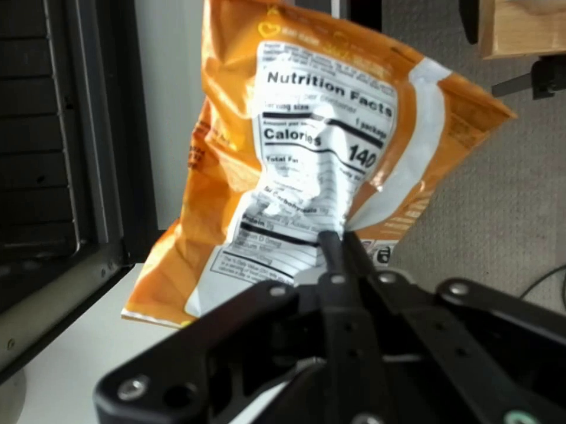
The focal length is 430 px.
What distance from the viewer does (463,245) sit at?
4.129ft

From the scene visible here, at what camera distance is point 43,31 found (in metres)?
0.321

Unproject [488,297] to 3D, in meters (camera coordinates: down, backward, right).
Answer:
(0.023, -0.119, 0.055)

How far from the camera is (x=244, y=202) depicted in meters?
0.160

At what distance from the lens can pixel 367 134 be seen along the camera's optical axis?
0.150 meters

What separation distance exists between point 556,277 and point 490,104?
1376 mm

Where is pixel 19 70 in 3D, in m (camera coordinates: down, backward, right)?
(-0.111, -0.329, -0.207)

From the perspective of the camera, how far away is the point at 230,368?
101 millimetres

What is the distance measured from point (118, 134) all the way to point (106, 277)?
0.377 ft

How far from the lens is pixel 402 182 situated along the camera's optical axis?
161 mm

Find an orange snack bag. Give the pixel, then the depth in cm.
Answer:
(315,117), 14.8 cm

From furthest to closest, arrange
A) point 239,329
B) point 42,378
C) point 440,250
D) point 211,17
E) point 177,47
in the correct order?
point 440,250 → point 42,378 → point 177,47 → point 211,17 → point 239,329

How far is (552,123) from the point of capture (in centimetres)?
121.2

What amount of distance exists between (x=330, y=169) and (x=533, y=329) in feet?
0.253

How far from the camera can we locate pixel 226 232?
0.539ft

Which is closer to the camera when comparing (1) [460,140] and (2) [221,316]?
(2) [221,316]

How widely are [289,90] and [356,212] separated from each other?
0.051m

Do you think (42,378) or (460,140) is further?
(42,378)
